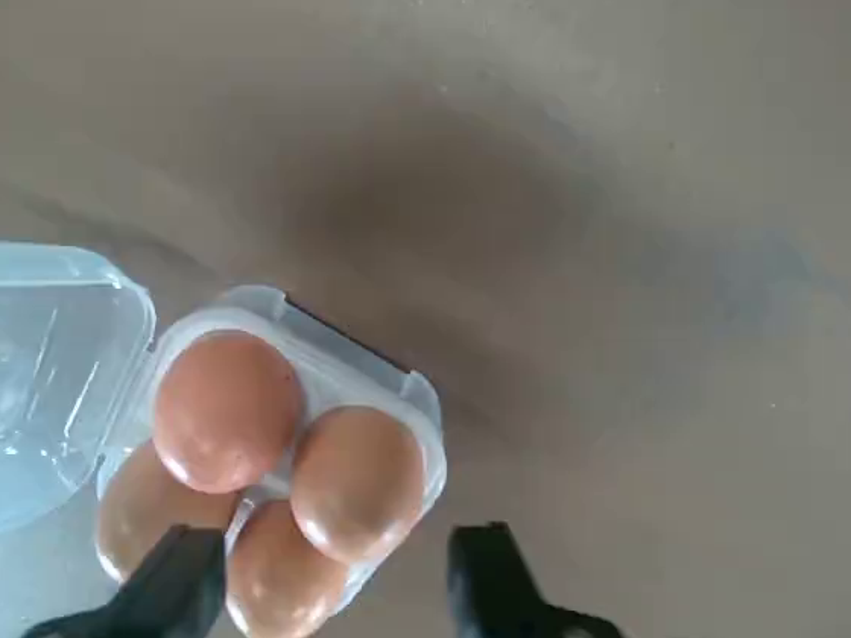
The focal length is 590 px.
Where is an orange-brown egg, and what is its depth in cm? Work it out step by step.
Position in the image: (284, 585)
Edges: (238, 538), (319, 627)
Span in the image = sqrt((319 - 238)**2 + (627 - 538)**2) = 120 px
Physical span ~ 4.1 cm
Depth = focal length * physical span / span in the image = 590 * 4.1 / 120 = 20.2 cm
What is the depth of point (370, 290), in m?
0.20
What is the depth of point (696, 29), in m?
0.16
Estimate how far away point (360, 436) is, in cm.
18.2
